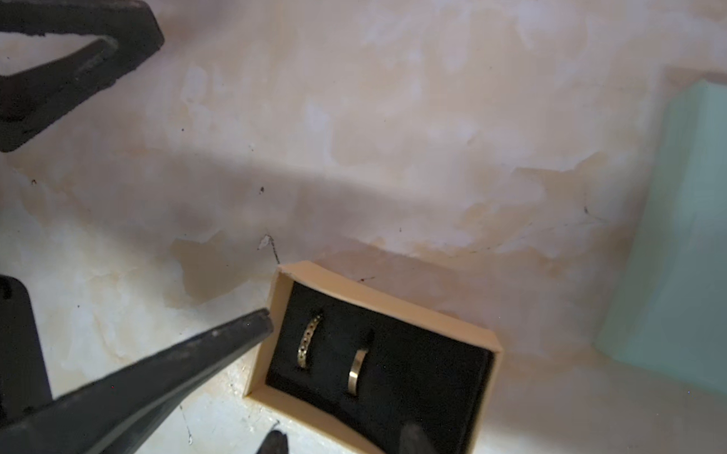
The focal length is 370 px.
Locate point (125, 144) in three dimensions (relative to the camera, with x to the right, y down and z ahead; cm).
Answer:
(-12.0, -3.8, 18.2)

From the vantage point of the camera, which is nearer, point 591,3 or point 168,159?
point 591,3

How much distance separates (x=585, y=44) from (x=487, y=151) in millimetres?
47

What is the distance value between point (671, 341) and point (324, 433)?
10.8 cm

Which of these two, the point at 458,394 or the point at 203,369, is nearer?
the point at 203,369

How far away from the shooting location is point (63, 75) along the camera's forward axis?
12.6 cm

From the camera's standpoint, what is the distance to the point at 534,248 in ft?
0.45

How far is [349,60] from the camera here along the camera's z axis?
6.17 inches

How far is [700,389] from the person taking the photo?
0.12 metres

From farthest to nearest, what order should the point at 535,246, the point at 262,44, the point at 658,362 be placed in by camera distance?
the point at 262,44 > the point at 535,246 > the point at 658,362

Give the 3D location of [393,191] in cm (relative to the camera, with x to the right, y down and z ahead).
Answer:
(1.1, -1.3, 15.0)

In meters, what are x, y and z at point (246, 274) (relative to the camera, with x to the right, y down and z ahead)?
(-0.052, 0.019, 0.163)

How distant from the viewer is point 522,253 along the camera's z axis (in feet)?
0.45

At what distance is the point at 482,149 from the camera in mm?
143

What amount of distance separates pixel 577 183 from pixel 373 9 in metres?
0.10

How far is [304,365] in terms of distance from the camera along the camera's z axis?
5.24 inches

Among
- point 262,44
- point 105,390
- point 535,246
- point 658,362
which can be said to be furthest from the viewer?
point 262,44

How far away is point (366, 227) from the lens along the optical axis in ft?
0.50

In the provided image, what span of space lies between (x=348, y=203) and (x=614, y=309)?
9.9cm

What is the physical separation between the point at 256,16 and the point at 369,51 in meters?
0.06

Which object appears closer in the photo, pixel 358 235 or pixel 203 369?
pixel 203 369

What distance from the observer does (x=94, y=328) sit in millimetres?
182

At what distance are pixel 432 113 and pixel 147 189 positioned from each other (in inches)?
5.42
